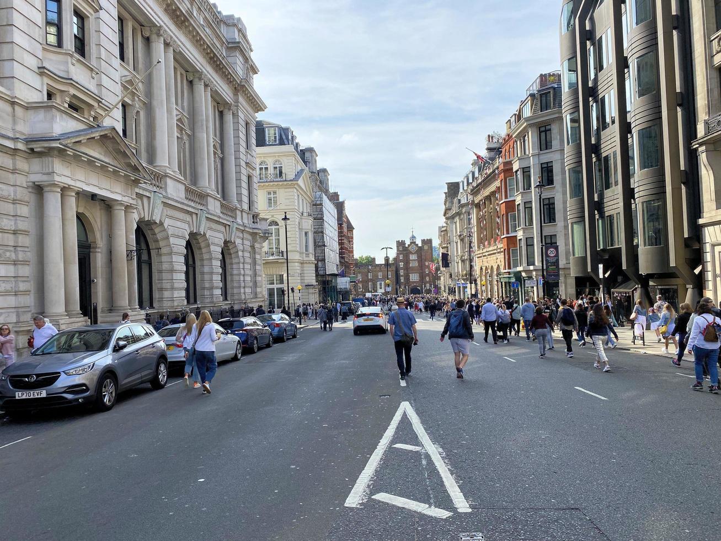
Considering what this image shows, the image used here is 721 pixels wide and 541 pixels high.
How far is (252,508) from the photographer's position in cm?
516

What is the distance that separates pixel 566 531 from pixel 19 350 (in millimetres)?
16233

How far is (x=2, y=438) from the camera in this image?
347 inches

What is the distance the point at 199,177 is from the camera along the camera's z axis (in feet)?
110

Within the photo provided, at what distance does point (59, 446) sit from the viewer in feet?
26.4

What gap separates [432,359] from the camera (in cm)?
1684

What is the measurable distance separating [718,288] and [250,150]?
3337 cm

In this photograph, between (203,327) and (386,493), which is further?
(203,327)

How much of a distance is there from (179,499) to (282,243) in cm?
6200

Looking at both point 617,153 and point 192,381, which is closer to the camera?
point 192,381

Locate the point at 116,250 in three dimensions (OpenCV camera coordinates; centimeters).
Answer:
(-951, -76, 2223)

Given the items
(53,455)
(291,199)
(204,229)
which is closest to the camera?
(53,455)

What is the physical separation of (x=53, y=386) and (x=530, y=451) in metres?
7.95

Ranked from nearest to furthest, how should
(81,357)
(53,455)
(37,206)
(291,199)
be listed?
1. (53,455)
2. (81,357)
3. (37,206)
4. (291,199)

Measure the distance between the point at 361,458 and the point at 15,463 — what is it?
14.5ft

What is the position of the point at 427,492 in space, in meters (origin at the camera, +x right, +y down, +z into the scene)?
(0.64, 2.11, 5.42)

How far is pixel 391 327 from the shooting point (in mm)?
13070

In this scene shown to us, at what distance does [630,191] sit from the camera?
29812 mm

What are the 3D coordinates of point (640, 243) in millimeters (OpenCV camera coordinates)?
(13623, -1330, 27766)

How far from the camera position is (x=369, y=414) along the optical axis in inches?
354

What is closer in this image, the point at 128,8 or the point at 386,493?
the point at 386,493

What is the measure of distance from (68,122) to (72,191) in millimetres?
2173

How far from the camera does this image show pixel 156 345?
1326cm
